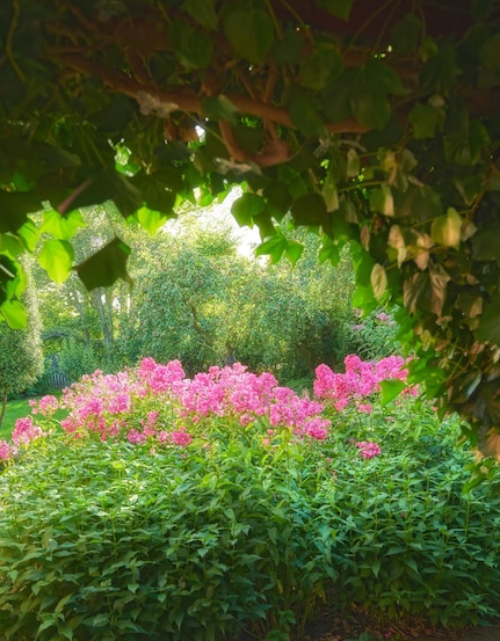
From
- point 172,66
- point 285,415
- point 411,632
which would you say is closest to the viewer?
point 172,66

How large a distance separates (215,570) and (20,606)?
81 cm

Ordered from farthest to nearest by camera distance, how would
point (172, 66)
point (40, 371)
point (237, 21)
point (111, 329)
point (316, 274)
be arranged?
point (111, 329)
point (316, 274)
point (40, 371)
point (172, 66)
point (237, 21)

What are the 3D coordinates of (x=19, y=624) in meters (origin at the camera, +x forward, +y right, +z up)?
(2.36, -0.93, -1.22)

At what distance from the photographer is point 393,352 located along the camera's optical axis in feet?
22.3

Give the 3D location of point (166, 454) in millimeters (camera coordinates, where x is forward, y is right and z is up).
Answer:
(3290, -465, -750)

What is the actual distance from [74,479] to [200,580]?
0.84 m

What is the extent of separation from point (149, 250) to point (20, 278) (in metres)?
10.6

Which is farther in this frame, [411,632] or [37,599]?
[411,632]

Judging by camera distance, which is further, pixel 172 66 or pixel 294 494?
pixel 294 494

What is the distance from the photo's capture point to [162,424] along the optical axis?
3.83 meters

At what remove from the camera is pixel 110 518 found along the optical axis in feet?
8.37

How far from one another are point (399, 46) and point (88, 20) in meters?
0.41

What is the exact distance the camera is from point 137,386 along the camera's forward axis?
438cm

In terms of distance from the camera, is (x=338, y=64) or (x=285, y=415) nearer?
(x=338, y=64)

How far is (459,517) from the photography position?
2.87 m

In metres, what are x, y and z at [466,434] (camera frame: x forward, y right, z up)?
(1.29, 0.48, -0.25)

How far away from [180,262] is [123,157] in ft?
32.6

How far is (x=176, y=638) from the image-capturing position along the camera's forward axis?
7.90 ft

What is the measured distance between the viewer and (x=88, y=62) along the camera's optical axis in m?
0.80

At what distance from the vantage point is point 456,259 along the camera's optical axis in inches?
40.5

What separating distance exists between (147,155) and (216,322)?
34.9 feet

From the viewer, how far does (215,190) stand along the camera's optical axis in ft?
3.88
